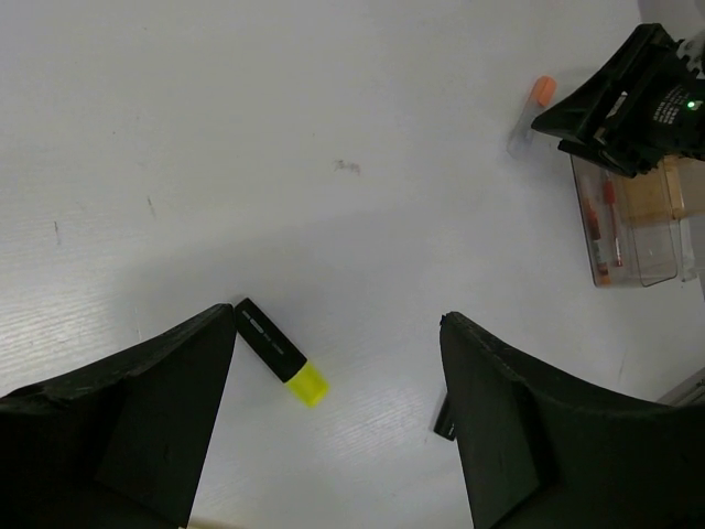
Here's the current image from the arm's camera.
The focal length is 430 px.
camera to the red pen seen at (613, 228) distance pls
I need it in cm.
57.7 cm

what depth is the yellow highlighter seen at (281, 353) at
I need it in cm.
35.0 cm

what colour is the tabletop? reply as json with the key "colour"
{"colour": "white"}

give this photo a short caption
robot gripper over a marker on a table

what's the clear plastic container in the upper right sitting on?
it's sitting on the table.

